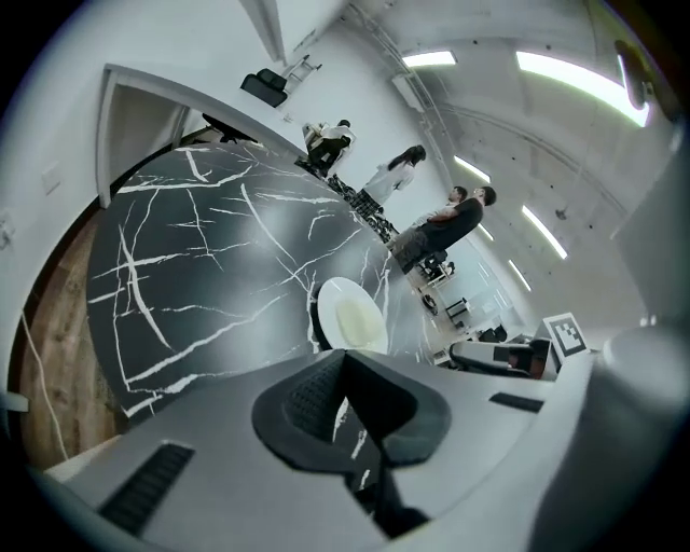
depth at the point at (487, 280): 192.5 inches
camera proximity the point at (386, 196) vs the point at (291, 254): The point at (291, 254)
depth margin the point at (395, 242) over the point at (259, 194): 85.2 inches
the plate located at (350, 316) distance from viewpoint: 10.0 inches
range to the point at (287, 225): 10.8 inches
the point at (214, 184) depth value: 7.7 inches
